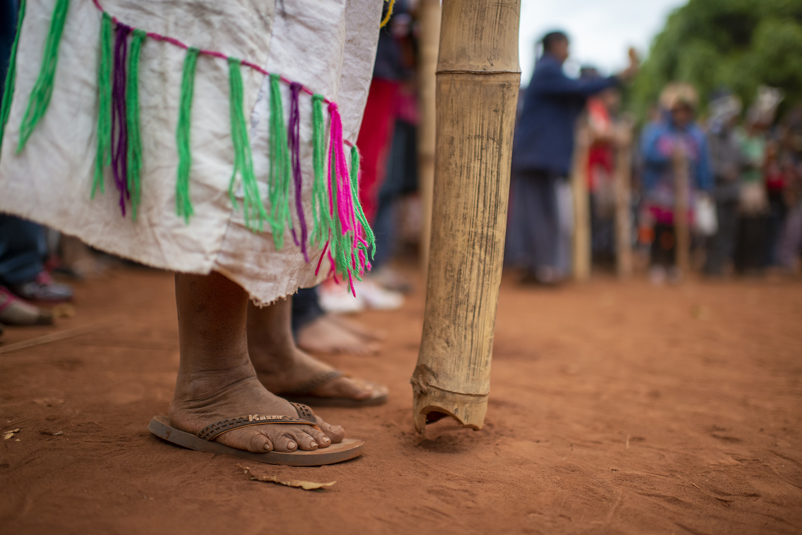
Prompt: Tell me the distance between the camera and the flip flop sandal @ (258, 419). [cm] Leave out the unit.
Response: 88.6

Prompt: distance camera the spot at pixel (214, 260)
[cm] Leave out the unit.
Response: 75.8

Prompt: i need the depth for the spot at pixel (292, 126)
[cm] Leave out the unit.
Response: 78.8

